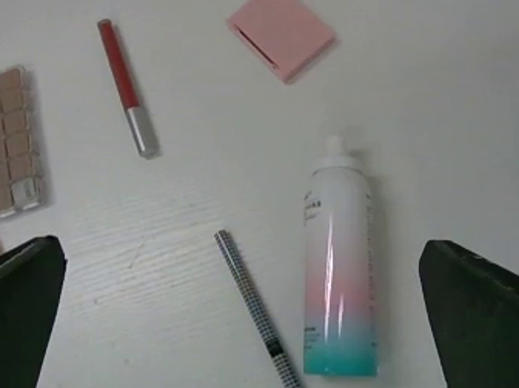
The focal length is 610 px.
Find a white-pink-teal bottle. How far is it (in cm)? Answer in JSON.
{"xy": [341, 327], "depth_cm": 35.6}
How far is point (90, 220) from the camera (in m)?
0.464
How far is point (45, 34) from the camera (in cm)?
53.5
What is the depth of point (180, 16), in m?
0.505
